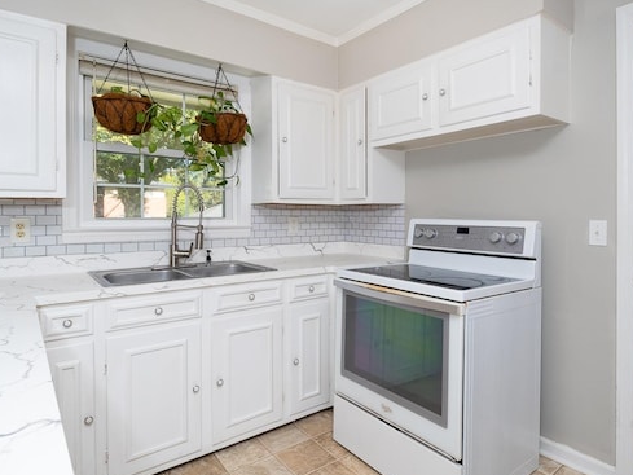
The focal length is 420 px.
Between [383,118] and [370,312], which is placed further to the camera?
[383,118]

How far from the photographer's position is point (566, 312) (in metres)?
2.01

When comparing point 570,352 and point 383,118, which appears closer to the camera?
point 570,352

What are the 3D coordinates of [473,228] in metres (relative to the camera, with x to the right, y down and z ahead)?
(0.81, -0.05, 2.16)

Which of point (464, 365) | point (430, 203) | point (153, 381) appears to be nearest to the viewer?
point (464, 365)

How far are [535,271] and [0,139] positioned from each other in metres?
2.42

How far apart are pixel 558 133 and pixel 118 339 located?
2.25m

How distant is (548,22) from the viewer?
1841mm

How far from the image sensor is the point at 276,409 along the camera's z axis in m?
2.30

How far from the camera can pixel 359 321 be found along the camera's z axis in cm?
211

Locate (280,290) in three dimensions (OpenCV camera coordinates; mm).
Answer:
(-199, 291, 2291)

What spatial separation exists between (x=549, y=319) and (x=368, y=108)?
1592 mm

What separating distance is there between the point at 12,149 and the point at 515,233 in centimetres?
229

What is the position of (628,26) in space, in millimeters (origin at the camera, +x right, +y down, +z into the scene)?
(1353, -915, 1795)

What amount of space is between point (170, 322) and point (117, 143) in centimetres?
112

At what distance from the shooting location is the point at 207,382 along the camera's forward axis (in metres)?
2.05

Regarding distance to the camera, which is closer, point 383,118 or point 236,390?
point 236,390

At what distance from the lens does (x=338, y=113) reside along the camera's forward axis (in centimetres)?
288

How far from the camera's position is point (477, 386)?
1.64 meters

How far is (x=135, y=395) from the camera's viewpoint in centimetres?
185

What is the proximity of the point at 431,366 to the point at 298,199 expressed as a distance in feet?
4.55

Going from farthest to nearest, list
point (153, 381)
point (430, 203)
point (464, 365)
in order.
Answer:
point (430, 203) → point (153, 381) → point (464, 365)

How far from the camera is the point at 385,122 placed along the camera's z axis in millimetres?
2526
